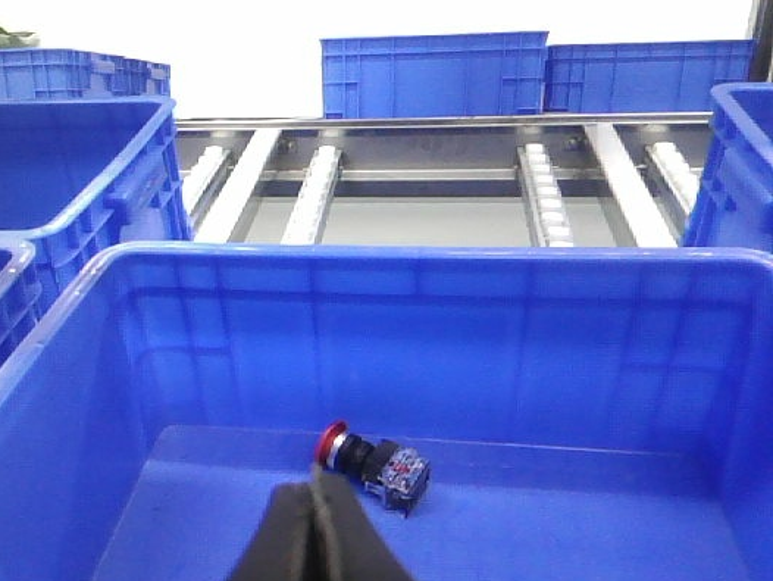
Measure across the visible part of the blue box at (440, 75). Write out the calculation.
Actual span ≈ 41.2 cm
Edge pixels: (324, 79), (543, 72)
Span in the image = √((543 - 324)² + (79 - 72)²) = 219 px
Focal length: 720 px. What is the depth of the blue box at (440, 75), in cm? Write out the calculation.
Depth = focal length · actual span / span in the image = 720 · 41.2 / 219 = 135.5 cm
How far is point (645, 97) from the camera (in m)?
1.619
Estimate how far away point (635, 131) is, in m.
1.019
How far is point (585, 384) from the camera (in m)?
0.493
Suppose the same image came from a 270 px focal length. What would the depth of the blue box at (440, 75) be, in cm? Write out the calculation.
Depth = focal length · actual span / span in the image = 270 · 41.2 / 219 = 50.8 cm
